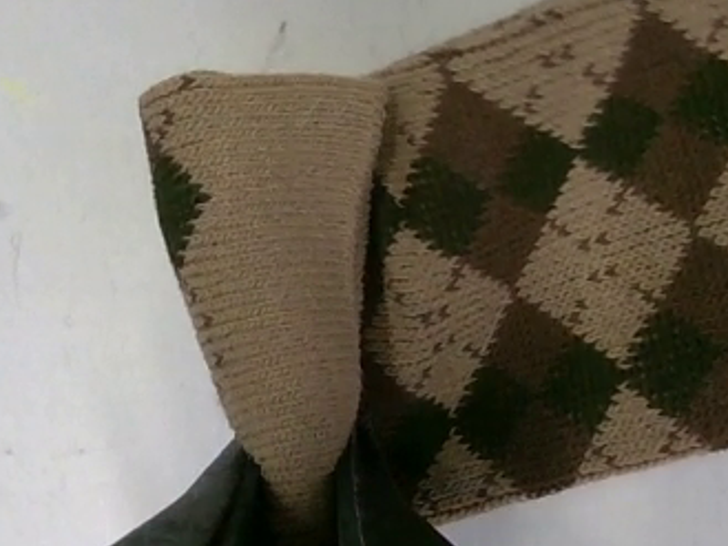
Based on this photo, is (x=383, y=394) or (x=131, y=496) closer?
(x=383, y=394)

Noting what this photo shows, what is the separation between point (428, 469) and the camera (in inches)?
6.25

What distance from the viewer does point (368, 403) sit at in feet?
0.51

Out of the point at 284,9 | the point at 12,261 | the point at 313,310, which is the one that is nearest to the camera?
the point at 313,310

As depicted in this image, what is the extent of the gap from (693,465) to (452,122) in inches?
3.25

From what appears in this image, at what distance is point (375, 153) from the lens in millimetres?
139

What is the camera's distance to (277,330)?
0.405ft

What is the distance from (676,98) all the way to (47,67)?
106mm

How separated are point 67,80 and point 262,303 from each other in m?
0.06

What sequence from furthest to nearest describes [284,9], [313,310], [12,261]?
[12,261] > [284,9] > [313,310]

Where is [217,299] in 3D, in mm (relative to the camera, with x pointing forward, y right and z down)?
(123, -21, 4)

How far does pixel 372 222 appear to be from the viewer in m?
0.15

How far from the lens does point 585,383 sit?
0.15m

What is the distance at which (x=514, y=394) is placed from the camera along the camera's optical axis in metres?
0.15

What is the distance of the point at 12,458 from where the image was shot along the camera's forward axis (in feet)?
0.60

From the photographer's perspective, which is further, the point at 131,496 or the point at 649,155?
the point at 131,496

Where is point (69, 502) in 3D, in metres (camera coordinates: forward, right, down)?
(0.186, -0.065, 0.050)

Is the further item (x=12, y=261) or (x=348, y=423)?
(x=12, y=261)

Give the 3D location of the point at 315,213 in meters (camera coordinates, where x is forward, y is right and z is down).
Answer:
(0.129, -0.007, -0.009)

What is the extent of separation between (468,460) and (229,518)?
0.07m

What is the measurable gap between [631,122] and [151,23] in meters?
0.08

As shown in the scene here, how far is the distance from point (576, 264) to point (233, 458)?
0.07 meters

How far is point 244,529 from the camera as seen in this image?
3.95 inches
